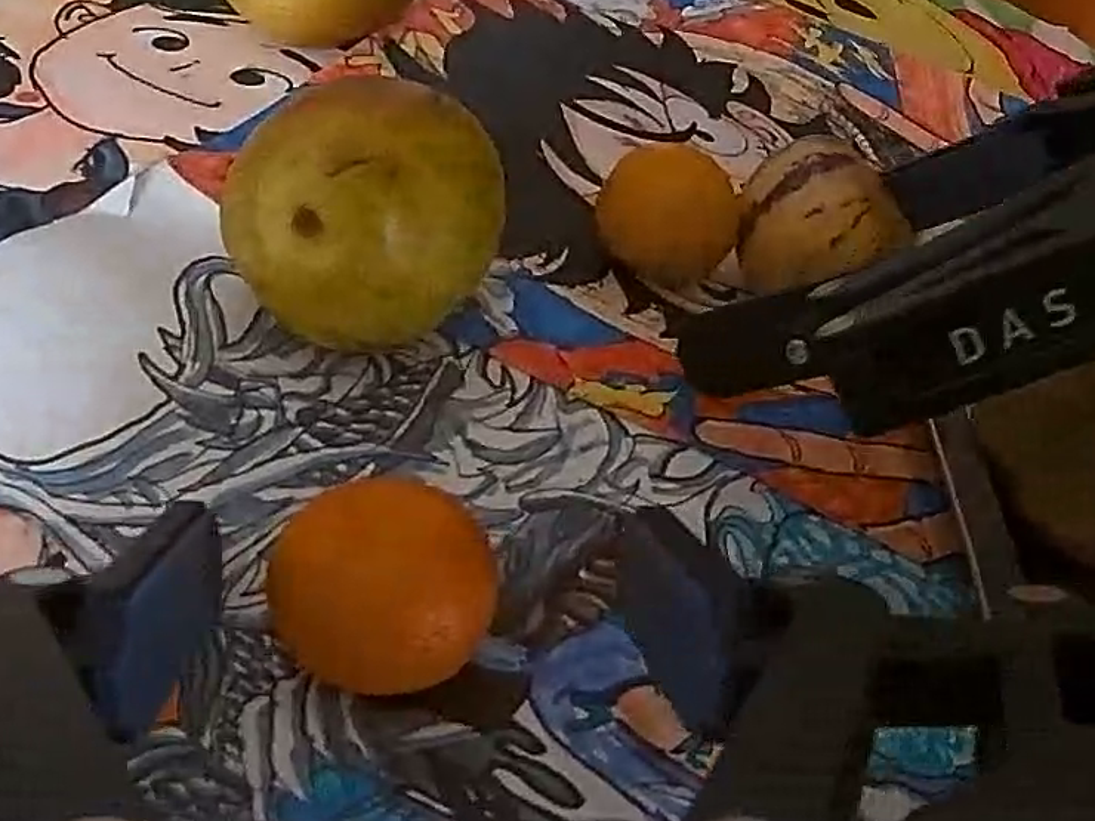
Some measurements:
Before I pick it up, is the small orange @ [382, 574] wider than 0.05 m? No.
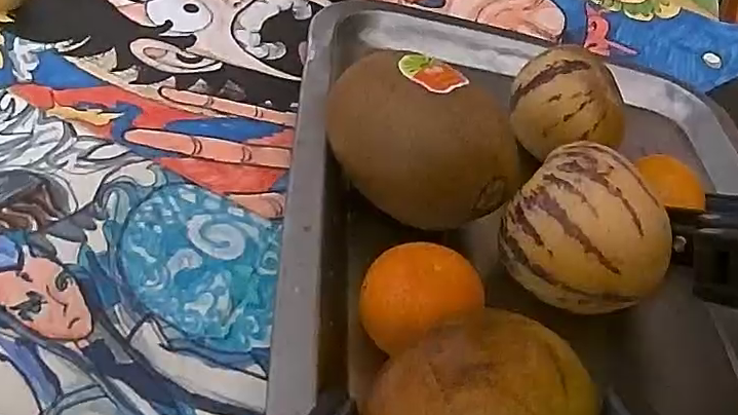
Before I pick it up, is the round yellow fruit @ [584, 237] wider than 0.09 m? No.
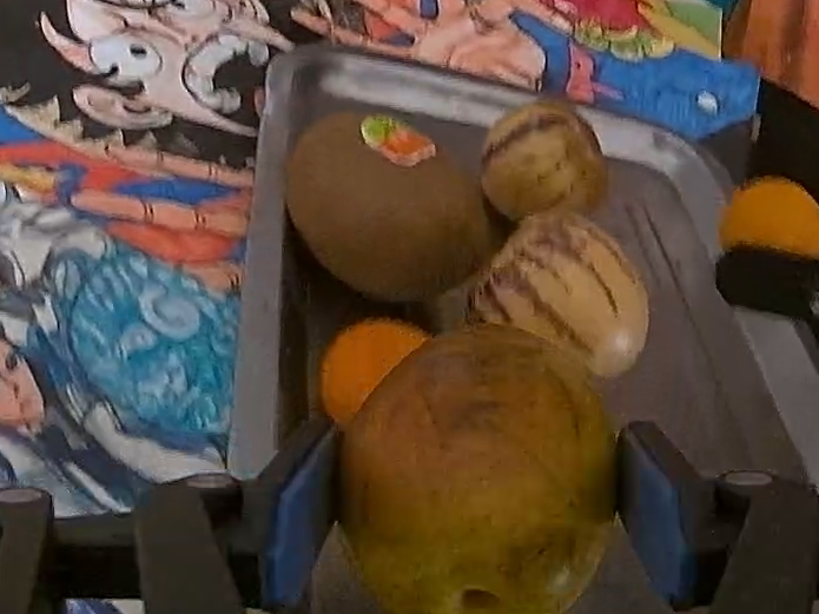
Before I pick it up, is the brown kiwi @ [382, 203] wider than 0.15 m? No.
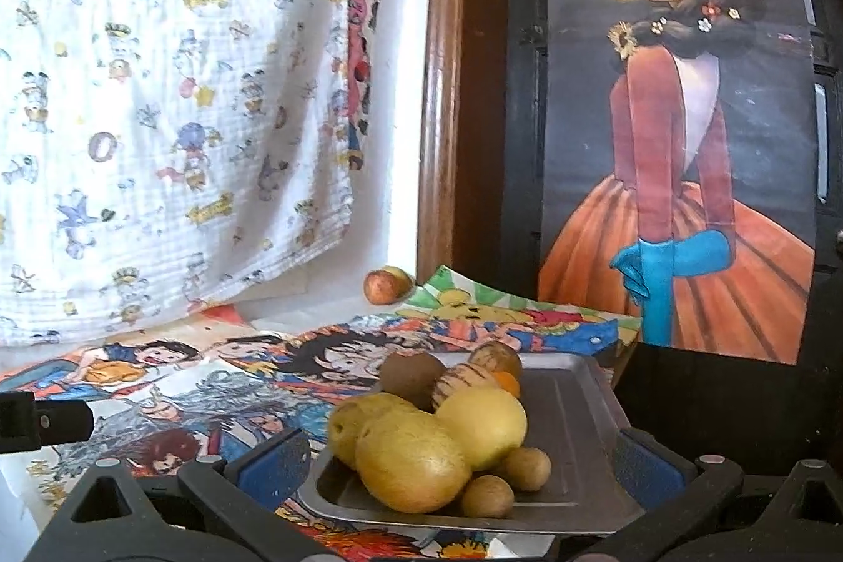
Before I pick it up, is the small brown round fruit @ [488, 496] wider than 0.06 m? No.
